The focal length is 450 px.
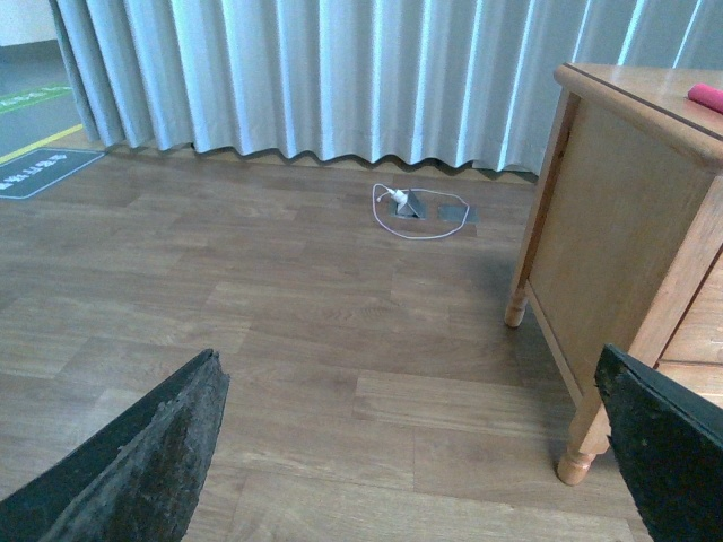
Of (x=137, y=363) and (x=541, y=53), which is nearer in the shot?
(x=137, y=363)

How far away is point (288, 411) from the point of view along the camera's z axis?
77.8cm

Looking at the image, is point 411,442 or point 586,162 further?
point 411,442

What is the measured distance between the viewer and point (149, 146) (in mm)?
1908

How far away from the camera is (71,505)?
0.198 feet

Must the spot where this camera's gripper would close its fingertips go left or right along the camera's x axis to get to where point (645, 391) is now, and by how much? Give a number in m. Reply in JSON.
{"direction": "right", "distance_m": 0.044}

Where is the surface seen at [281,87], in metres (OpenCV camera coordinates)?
(-0.288, -0.686, 1.622)

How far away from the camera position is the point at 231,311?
101.2 centimetres

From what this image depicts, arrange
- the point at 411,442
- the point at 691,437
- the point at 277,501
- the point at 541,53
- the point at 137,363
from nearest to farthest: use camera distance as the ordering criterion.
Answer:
the point at 691,437, the point at 277,501, the point at 411,442, the point at 137,363, the point at 541,53

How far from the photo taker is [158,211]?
1.411 m

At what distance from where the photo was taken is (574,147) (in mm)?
700

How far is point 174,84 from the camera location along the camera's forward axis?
1.689 m

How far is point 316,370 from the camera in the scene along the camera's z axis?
2.842 feet

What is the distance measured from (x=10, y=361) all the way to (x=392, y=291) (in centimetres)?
79.4

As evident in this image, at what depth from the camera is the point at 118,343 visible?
909 millimetres

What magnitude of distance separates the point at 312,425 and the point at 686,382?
533mm

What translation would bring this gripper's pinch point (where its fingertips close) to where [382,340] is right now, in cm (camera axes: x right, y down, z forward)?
(3.4, 11.1, 84.3)

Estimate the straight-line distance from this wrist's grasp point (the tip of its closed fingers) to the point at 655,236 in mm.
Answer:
478

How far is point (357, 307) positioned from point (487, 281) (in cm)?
35.2

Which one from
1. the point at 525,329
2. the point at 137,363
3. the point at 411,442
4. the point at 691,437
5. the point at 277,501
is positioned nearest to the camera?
the point at 691,437

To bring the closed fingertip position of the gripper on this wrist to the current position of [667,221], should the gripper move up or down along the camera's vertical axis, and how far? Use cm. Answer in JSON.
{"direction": "up", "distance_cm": 7.7}

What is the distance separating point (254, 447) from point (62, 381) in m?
0.402

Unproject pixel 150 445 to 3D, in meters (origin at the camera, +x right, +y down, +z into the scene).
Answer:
(-0.034, 0.027, 0.073)

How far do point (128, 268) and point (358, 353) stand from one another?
65.6cm

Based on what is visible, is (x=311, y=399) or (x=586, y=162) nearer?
(x=586, y=162)

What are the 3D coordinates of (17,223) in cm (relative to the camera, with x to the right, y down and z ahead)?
(-102.0, -16.1, 132.2)

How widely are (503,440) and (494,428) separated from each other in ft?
0.089
